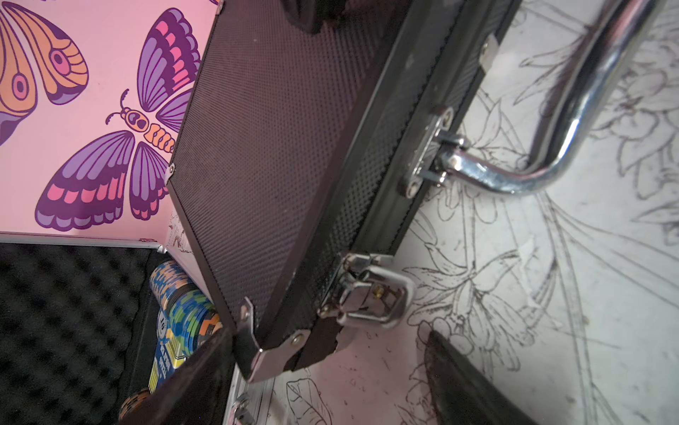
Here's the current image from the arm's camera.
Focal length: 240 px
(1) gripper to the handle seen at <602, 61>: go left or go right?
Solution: Right
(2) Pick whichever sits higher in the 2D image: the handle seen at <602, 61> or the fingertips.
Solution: The handle seen at <602, 61>
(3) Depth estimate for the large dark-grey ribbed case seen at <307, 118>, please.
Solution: 89 millimetres
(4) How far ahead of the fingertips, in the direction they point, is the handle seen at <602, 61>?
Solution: 32 millimetres
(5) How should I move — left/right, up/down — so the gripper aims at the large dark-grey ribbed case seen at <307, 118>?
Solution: 8 millimetres left, then 76 millimetres up
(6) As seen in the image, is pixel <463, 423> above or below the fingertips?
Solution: Below
